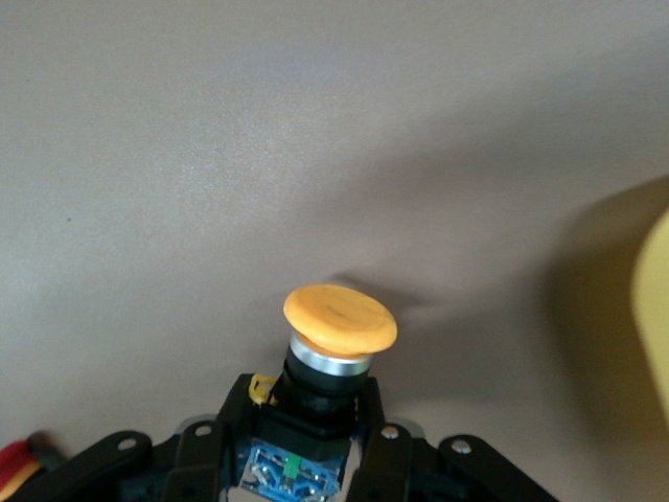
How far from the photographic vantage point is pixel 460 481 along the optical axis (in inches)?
3.91

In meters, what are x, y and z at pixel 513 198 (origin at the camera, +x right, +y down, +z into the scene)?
(0.064, -0.020, 0.147)

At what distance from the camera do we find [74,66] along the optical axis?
166 millimetres

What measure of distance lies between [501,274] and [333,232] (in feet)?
0.218

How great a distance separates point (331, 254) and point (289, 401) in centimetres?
5.8

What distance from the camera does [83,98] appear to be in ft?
0.553

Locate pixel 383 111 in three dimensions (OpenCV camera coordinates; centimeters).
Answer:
(1.7, -5.2, 14.9)

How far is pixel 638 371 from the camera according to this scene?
0.494 ft

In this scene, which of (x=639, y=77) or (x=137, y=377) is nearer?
(x=639, y=77)

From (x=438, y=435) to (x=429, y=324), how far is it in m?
0.052

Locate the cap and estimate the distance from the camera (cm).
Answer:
(340, 319), 12.8 cm

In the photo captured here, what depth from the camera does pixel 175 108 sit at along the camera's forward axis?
0.163 m

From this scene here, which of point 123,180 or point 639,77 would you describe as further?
point 123,180

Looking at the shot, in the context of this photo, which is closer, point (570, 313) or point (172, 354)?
point (570, 313)

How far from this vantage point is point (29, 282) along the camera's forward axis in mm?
195

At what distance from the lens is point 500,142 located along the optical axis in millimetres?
144

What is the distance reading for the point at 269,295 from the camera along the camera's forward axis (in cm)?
17.4
